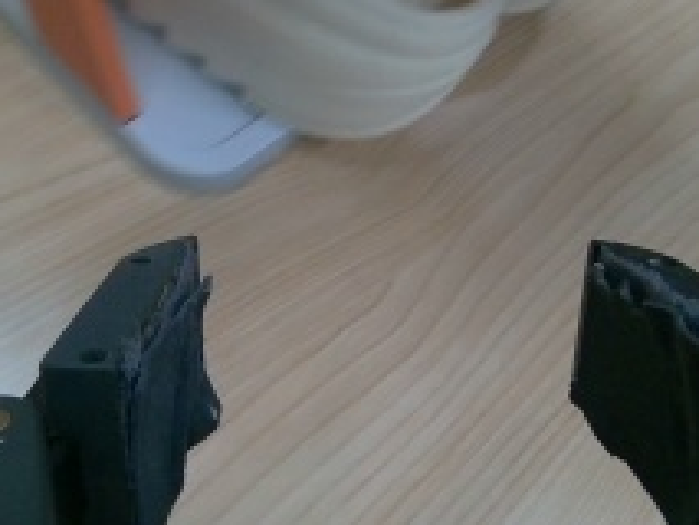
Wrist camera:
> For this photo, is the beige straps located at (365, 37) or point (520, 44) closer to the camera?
the beige straps located at (365, 37)
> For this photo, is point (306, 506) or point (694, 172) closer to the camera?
point (306, 506)
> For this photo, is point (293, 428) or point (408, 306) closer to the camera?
point (293, 428)
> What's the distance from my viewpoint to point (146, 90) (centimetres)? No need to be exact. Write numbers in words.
twenty-two centimetres
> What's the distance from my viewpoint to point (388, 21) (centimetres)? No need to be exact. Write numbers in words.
nineteen centimetres
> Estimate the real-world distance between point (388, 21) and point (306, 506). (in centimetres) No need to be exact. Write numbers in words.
thirteen centimetres
